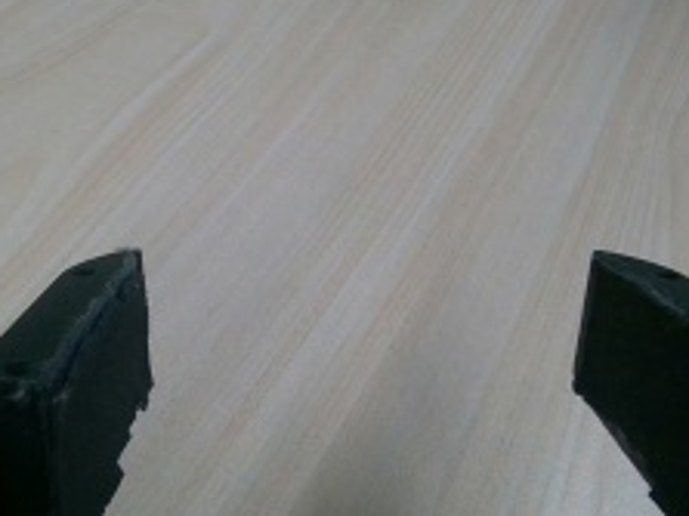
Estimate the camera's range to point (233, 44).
approximately 21.3 centimeters
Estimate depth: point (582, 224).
approximately 18.8 centimeters
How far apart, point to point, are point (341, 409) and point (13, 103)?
approximately 12.9 centimeters
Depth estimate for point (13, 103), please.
approximately 18.7 centimeters
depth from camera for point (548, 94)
approximately 21.9 centimeters
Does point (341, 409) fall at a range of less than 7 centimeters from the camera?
no
